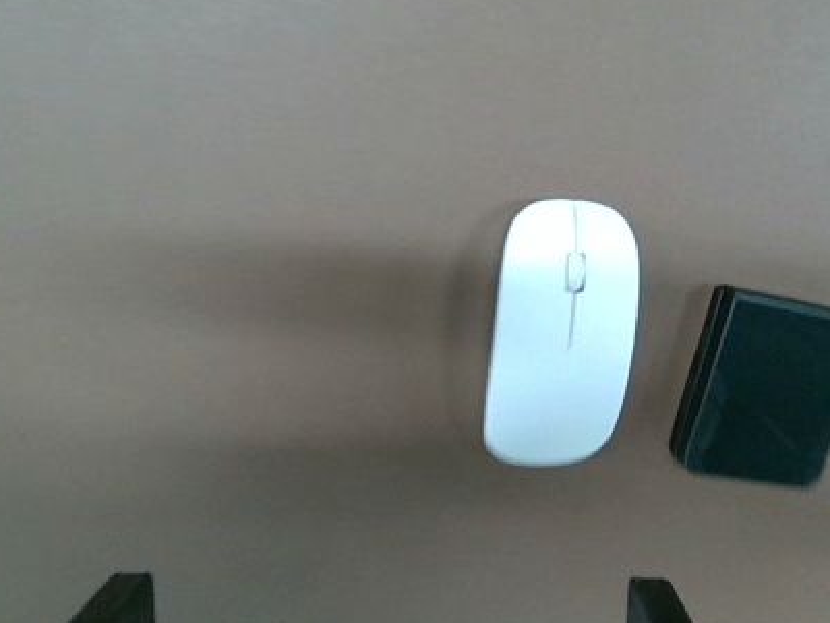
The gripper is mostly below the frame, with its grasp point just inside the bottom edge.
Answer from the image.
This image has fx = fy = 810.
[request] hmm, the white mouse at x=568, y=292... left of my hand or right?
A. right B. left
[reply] A
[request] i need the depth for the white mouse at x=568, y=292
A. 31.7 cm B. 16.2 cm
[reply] A
